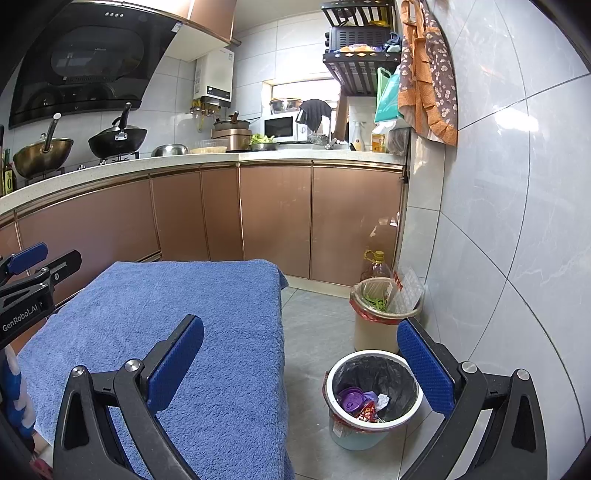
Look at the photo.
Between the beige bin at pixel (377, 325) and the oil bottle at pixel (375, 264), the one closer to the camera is the beige bin.
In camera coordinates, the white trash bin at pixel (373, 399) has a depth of 516 millimetres.
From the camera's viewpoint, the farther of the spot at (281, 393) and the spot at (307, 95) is the spot at (307, 95).
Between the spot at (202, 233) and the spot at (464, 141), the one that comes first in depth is the spot at (464, 141).
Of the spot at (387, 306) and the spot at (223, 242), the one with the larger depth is the spot at (223, 242).
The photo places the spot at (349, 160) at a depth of 1003 millimetres.
